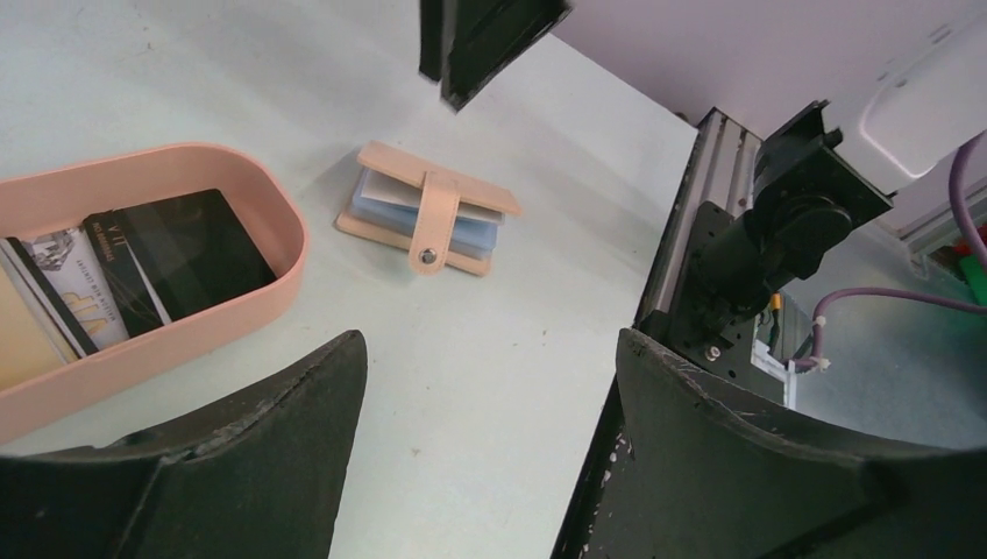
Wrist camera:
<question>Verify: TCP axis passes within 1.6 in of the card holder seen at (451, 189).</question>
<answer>no</answer>
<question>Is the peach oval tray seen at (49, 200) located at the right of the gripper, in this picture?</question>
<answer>no</answer>
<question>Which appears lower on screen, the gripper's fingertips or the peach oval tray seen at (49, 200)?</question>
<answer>the gripper's fingertips</answer>
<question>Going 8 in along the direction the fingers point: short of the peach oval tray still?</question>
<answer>no</answer>
